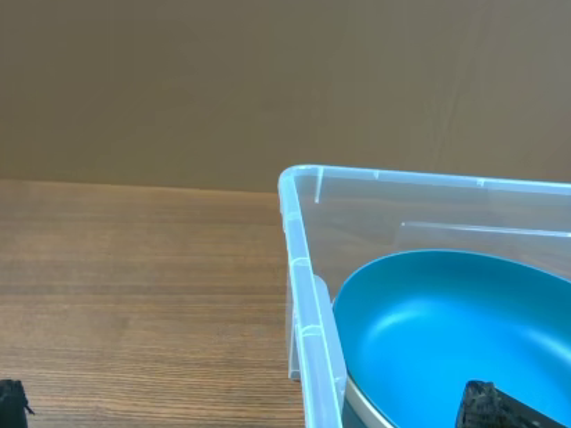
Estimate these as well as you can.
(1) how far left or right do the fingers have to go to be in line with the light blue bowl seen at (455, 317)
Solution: 6.2 in to the right
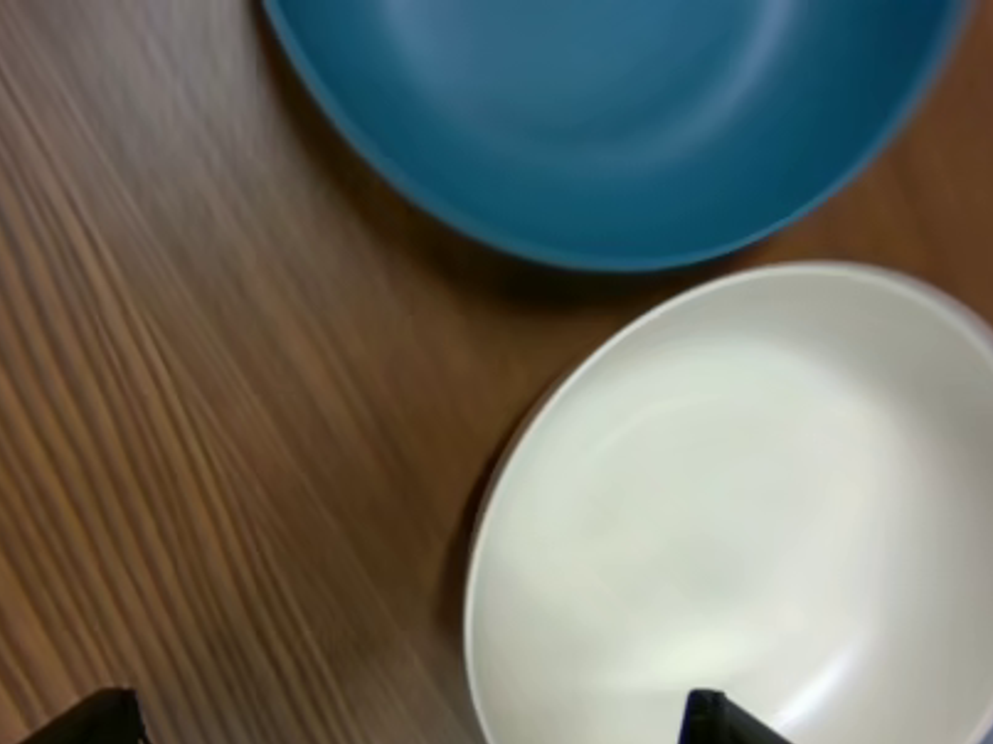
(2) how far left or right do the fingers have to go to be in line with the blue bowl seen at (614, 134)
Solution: 2.5 in to the right
